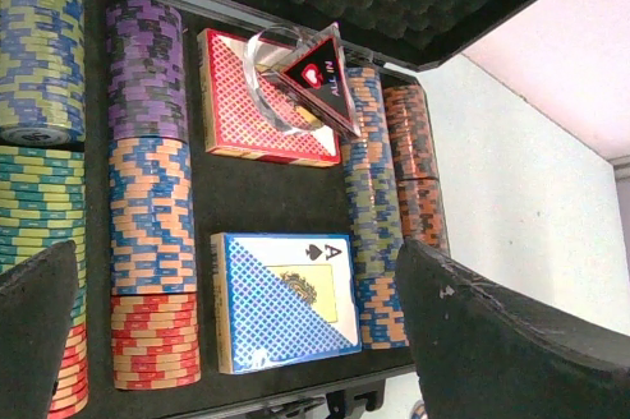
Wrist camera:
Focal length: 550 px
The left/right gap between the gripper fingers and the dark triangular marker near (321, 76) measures 0.05 m right.
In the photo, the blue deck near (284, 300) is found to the right of the gripper.
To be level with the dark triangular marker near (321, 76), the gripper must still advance 0.16 m.
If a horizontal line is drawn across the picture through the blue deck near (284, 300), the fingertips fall above it.
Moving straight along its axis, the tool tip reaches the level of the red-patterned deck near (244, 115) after 0.13 m.
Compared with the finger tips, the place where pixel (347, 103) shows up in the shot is higher.
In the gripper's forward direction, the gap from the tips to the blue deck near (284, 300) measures 0.05 m.
